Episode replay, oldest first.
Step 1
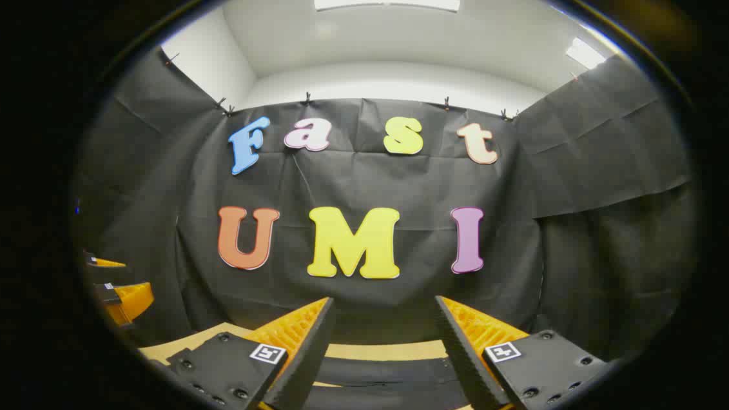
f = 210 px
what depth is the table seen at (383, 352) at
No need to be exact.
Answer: approx. 630 millimetres
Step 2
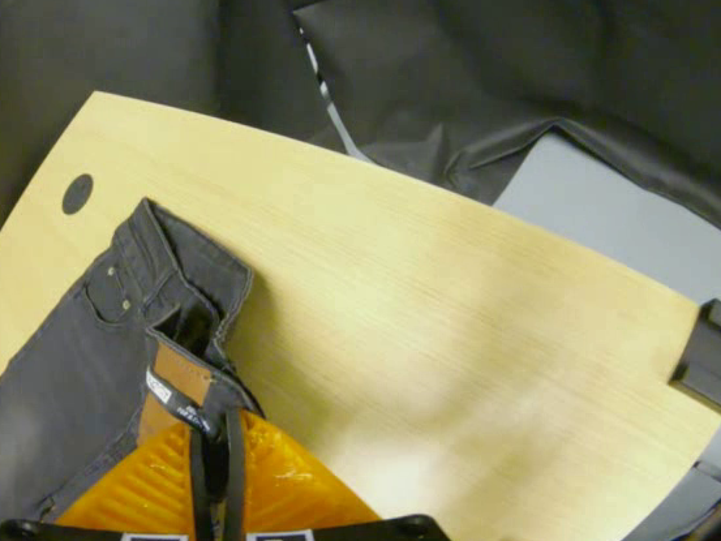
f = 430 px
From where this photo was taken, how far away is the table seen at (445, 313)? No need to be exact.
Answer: approx. 223 millimetres
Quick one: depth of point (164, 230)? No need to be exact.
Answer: approx. 273 millimetres
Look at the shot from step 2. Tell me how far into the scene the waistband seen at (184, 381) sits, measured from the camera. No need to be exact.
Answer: approx. 142 millimetres
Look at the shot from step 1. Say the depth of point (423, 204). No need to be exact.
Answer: approx. 888 millimetres
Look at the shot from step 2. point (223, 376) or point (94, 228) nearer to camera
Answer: point (223, 376)
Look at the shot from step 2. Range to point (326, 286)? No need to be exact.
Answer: approx. 247 millimetres
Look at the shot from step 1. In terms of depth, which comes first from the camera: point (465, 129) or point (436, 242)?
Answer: point (436, 242)
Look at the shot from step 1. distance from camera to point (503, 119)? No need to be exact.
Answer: approx. 1112 millimetres
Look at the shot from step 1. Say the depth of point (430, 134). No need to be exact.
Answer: approx. 1070 millimetres
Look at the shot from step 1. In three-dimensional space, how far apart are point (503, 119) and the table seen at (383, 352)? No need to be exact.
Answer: approx. 1728 millimetres
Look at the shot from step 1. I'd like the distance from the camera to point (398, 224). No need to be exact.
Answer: approx. 865 millimetres
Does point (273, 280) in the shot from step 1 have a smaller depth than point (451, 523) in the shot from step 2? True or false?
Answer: false
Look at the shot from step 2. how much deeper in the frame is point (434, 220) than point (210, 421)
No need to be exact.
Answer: approx. 109 millimetres
